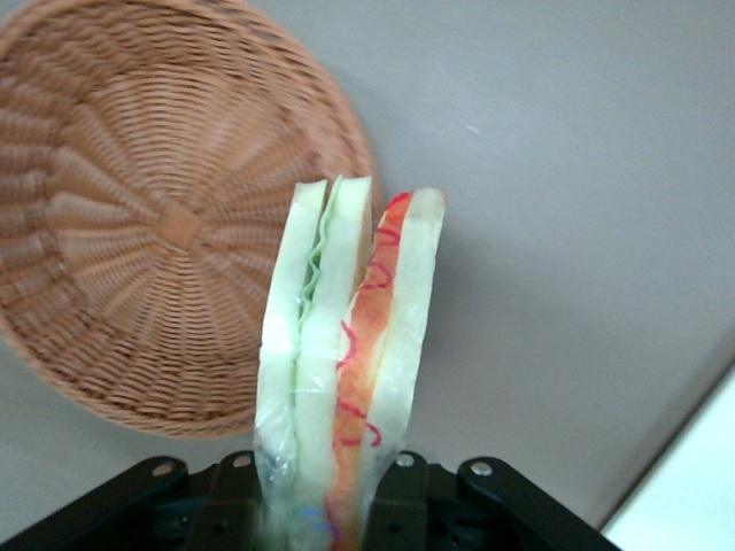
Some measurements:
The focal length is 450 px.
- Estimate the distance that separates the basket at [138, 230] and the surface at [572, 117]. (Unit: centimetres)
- 31 cm
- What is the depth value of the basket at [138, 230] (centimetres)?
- 33 cm
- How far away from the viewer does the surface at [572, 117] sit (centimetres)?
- 29 cm
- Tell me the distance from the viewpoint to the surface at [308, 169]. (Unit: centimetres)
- 30 cm
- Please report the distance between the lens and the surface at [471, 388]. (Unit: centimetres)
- 35 cm
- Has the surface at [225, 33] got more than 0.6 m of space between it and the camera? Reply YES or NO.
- NO
